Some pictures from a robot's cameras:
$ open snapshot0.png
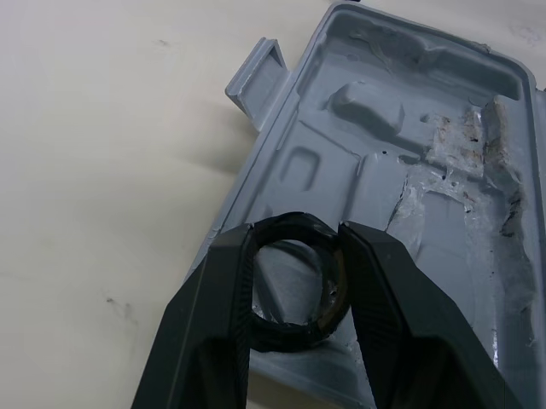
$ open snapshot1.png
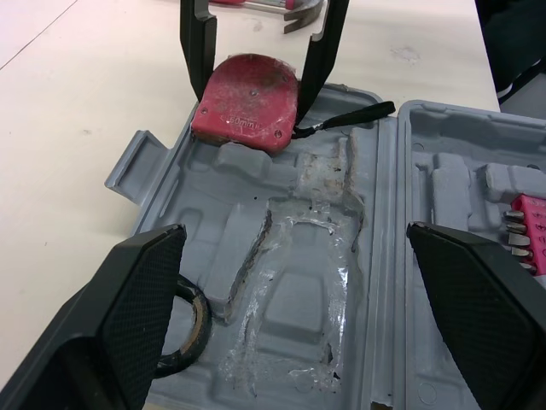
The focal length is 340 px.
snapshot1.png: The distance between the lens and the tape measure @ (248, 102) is 19.8 cm.
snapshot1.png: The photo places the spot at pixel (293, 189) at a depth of 19.3 cm.
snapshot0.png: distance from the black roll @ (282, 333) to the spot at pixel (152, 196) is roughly 8.1 cm
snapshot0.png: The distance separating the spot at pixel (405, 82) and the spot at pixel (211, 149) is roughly 11.7 cm.
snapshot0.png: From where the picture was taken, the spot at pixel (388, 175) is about 14.7 cm away.
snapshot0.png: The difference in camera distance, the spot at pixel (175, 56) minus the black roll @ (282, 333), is 9.4 cm.
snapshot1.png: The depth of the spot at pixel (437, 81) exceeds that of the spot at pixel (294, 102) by 5.6 cm.
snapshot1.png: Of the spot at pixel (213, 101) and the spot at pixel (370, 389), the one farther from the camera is the spot at pixel (213, 101).
